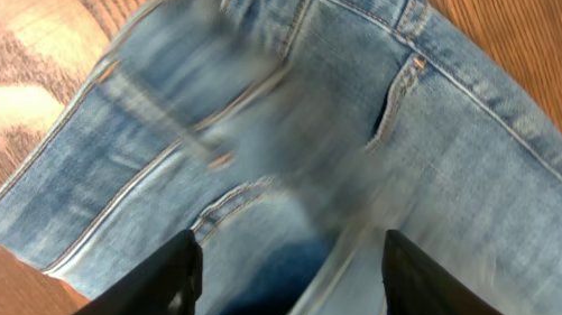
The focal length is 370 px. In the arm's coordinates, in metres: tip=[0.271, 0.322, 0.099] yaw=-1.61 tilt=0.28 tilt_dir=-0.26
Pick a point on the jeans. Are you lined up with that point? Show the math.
Jeans: at (291, 120)
Going straight down, the gripper lands at: (279, 145)
Error right in the picture ≈ 0.006 m
Error up in the picture ≈ 0.013 m
Picture right, in the arm's axes = (cos(yaw), sin(yaw)) = (cos(-1.61), sin(-1.61)) = (-0.039, -0.999)
Picture up, in the arm's axes = (-sin(yaw), cos(yaw)) = (0.999, -0.039)
Move = error right × picture right + error up × picture up = 0.006 × (-0.039, -0.999) + 0.013 × (0.999, -0.039) = (0.013, -0.007) m
Goal = tip + move = (0.271, 0.322) + (0.013, -0.007) = (0.284, 0.315) m
Length of the move = √(0.013² + (-0.007)²) = 0.015 m
Lined up (within 0.02 m)? 0.015 < 0.02, so yes
